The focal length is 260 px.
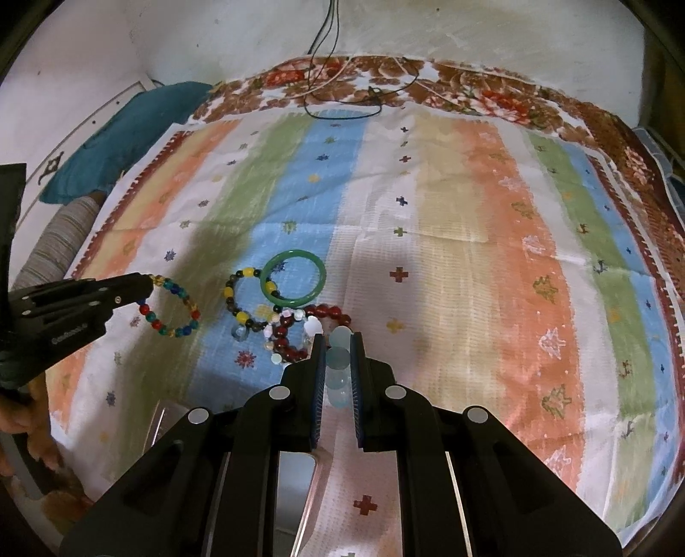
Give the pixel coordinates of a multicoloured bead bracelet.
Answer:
[171,306]

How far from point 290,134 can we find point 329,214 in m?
0.279

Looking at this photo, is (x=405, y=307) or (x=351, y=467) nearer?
(x=351, y=467)

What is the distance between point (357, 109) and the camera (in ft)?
1.745

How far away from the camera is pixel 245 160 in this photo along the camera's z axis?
1.491ft

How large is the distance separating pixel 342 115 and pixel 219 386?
0.575 m

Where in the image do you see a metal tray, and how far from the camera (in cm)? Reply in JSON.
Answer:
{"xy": [296, 480], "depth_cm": 17.8}

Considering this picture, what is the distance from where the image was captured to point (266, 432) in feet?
0.202

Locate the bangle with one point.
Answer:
(293, 285)

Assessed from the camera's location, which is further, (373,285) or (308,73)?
(308,73)

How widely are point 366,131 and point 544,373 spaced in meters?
0.496

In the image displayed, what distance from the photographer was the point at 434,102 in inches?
20.86

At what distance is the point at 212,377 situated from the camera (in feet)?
0.781

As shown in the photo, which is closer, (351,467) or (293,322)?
(351,467)

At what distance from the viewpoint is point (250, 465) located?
0.162ft

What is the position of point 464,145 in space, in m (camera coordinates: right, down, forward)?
(0.236, -0.258, 0.420)

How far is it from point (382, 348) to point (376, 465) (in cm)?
10.9

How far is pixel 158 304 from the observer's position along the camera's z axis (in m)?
0.292

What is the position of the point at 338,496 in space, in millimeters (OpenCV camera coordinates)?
(-3, 182, 167)

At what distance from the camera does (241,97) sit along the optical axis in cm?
65.5

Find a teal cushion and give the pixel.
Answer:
(124, 133)
